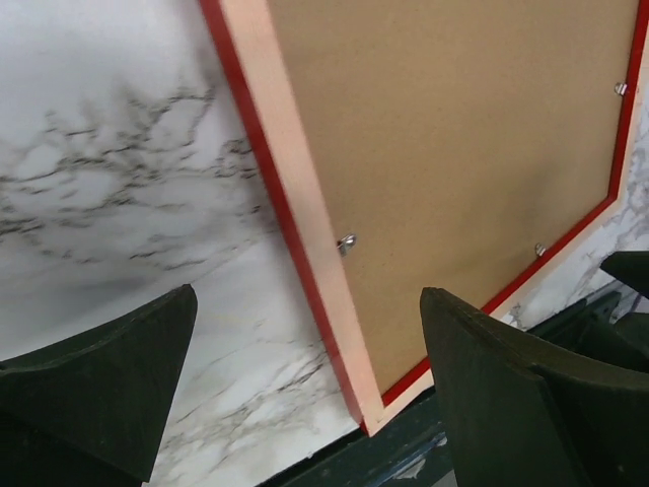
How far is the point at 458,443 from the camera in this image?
0.382 feet

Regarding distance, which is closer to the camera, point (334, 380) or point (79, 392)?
point (79, 392)

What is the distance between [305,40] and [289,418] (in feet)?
0.662

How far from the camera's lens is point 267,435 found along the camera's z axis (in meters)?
0.231

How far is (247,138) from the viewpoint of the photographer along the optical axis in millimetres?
164

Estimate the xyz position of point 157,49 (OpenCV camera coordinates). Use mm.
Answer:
(-58, -68, 134)

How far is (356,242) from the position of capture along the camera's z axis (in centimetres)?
20.7

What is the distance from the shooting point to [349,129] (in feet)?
0.593

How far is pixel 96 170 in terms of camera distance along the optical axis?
13.6 centimetres

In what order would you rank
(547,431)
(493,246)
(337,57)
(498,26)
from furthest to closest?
(493,246) > (498,26) > (337,57) > (547,431)

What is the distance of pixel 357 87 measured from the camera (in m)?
0.176

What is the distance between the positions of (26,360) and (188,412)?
4.89 inches

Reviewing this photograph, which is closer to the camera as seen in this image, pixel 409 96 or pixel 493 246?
pixel 409 96

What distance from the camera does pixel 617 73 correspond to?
1.048 ft

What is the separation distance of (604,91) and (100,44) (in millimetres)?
356

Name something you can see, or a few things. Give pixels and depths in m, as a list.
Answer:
- small metal clip (347, 241): 0.202 m

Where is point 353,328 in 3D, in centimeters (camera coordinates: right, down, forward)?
(1.4, 4.4, 21.7)

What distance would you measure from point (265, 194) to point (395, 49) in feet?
0.295
